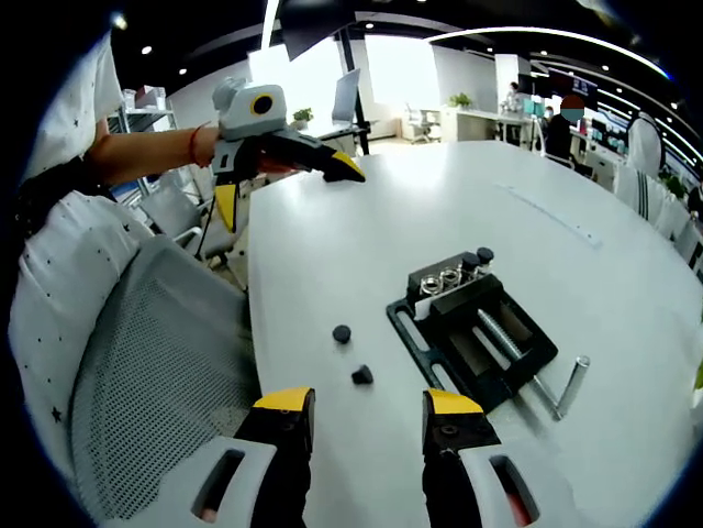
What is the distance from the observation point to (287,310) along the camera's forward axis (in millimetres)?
280

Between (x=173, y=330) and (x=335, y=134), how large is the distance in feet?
2.594

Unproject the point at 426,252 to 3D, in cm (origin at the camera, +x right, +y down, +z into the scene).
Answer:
(9.1, -4.1, 32.3)

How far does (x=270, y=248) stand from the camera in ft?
1.279

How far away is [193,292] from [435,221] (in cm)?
37.7

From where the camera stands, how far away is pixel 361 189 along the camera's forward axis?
0.517 metres

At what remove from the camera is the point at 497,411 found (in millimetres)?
158

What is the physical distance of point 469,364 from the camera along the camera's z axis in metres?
0.173

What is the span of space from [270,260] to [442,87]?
5464 millimetres

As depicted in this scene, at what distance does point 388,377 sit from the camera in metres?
0.202

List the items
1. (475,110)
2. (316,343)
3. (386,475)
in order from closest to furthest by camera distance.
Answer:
(386,475) < (316,343) < (475,110)

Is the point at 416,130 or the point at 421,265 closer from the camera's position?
the point at 421,265

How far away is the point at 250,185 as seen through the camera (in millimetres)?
3294

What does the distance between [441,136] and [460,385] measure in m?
4.484

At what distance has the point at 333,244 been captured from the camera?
0.367 m

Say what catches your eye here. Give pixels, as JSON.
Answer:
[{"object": "grey mesh chair", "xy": [166, 364]}]

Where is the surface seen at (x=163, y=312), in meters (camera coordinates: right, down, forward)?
(-0.199, 0.031, 0.168)
